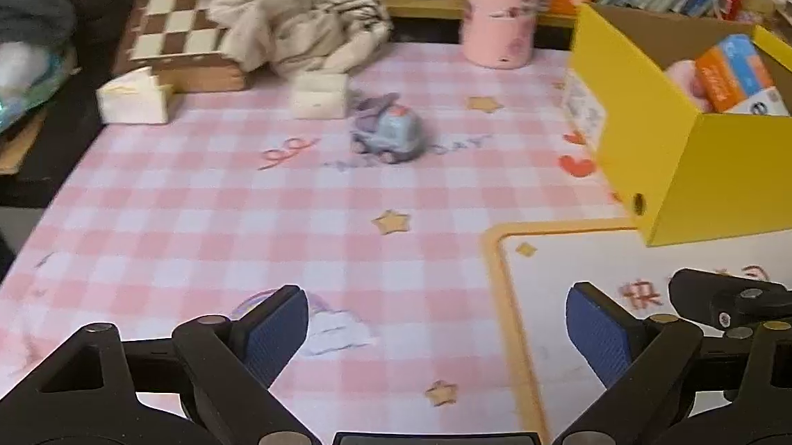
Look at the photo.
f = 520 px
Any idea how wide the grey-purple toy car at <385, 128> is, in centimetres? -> Approximately 6.3 centimetres.
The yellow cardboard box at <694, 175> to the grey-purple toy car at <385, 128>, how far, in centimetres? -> Approximately 24.5 centimetres.
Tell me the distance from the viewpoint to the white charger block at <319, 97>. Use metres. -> Approximately 0.476 metres.
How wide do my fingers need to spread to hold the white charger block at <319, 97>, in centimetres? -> Approximately 5.5 centimetres.
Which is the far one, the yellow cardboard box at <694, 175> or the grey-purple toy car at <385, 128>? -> The grey-purple toy car.
